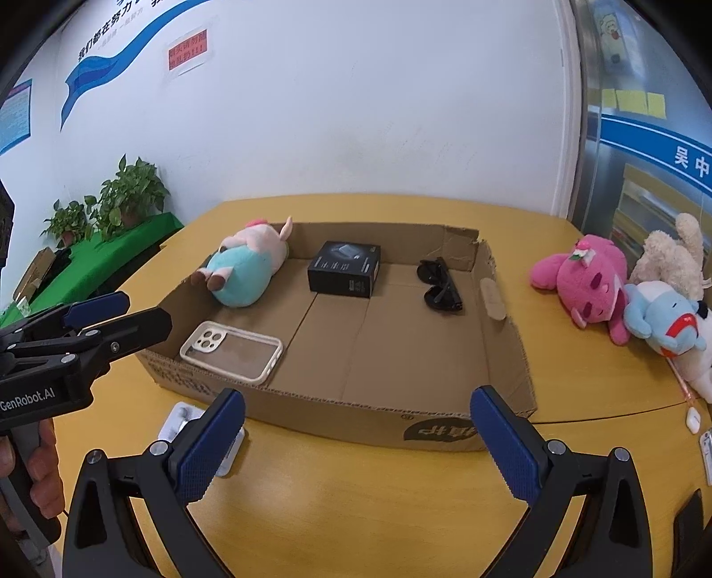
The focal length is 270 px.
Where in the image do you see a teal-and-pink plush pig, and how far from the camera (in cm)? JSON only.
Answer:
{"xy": [247, 267], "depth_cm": 36.9}

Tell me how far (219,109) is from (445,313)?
3.507ft

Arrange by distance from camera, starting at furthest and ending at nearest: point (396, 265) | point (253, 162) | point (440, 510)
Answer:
1. point (253, 162)
2. point (396, 265)
3. point (440, 510)

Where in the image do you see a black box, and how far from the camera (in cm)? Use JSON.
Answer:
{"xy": [345, 269], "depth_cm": 40.7}

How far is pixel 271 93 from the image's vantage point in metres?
0.693

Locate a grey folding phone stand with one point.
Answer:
[177,423]

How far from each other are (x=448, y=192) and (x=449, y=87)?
36.9cm

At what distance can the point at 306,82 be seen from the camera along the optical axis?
0.657 meters

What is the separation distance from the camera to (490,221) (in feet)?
2.227

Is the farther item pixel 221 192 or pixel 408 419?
pixel 221 192

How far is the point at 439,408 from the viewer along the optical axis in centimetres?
26.9

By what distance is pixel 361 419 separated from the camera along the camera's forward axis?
204mm

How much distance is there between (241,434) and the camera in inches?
9.88

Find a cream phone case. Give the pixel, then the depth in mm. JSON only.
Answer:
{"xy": [231, 351], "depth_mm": 342}

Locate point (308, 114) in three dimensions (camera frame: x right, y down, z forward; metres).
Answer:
(-0.163, -0.650, 0.734)

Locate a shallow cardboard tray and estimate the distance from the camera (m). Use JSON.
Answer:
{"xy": [503, 356], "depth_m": 0.269}

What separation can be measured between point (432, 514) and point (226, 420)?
0.208 m

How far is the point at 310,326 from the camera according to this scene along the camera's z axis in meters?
0.377

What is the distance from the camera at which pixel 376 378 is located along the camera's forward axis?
0.304m

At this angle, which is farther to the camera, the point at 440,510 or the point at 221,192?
the point at 221,192

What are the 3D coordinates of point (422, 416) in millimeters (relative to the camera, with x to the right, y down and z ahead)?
(47, 78, 184)

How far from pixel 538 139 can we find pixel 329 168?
0.732 m
